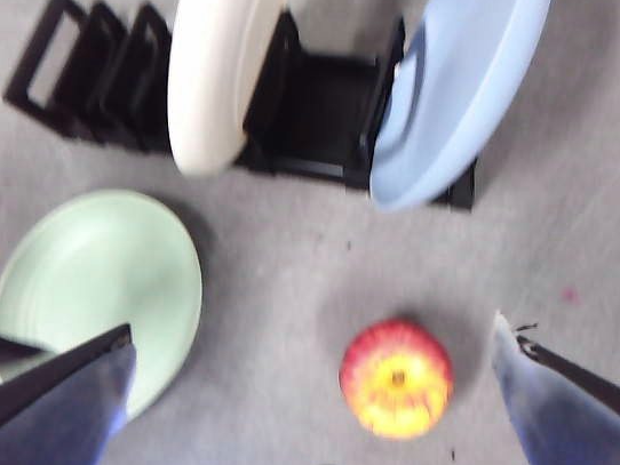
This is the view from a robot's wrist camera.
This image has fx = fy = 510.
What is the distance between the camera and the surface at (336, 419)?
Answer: Approx. 0.365 metres
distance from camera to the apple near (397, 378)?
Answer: Approx. 0.304 metres
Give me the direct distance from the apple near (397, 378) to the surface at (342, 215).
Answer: Approx. 0.150 metres
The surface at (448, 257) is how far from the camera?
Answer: Approx. 0.377 metres
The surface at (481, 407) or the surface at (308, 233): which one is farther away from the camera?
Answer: The surface at (308, 233)
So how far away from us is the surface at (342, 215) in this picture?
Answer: Approx. 0.412 metres
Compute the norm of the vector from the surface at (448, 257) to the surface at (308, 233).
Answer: Approx. 0.112 metres
